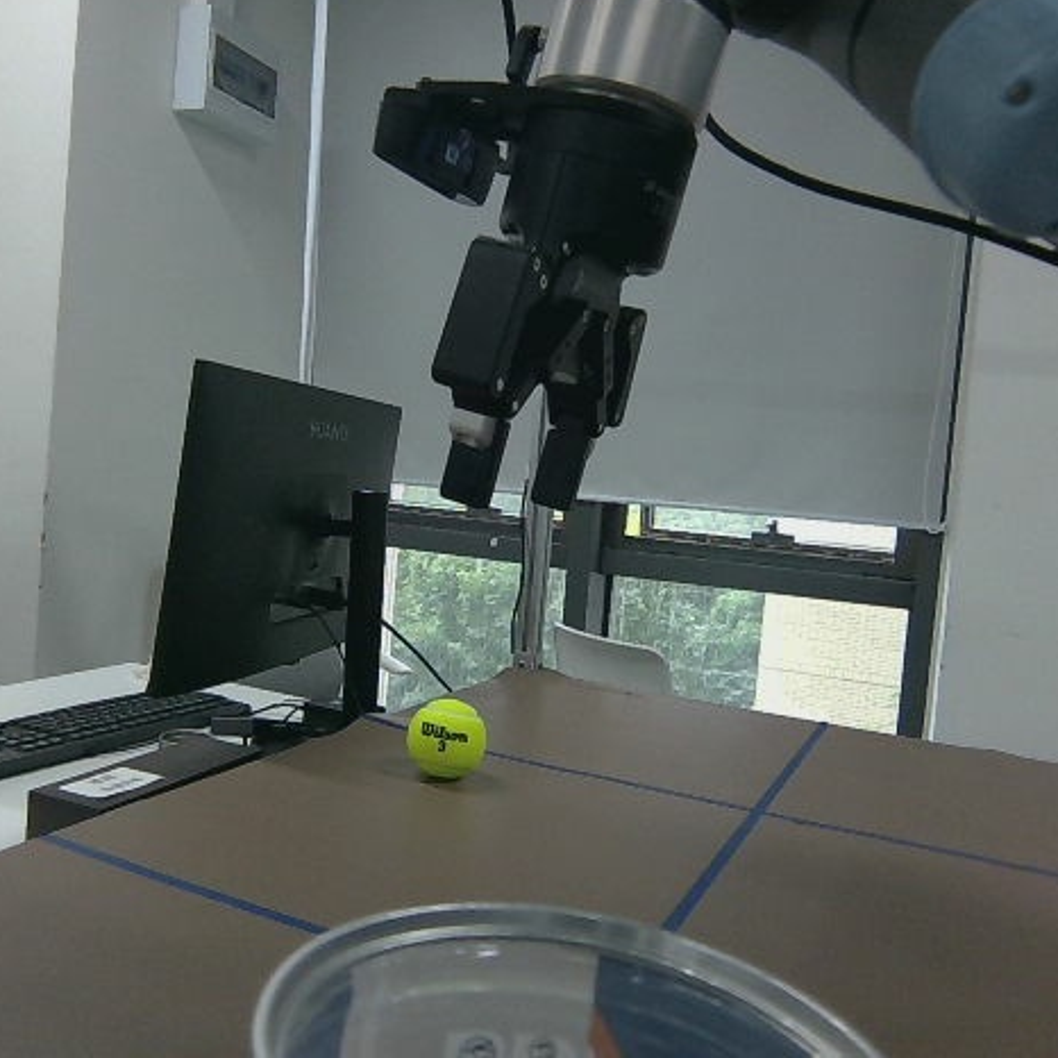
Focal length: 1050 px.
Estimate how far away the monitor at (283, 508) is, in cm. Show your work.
Physical size ≈ 31.2 cm
Opposite edges: (264, 670), (298, 383)
Apparent size = √((298 - 264)² + (670 - 383)²) = 289 px
Depth = focal length · physical size / apparent size = 1050 · 31.2 / 289 = 113.4 cm
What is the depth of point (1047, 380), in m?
2.119
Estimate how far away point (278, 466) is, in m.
1.108
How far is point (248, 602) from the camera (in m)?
1.090
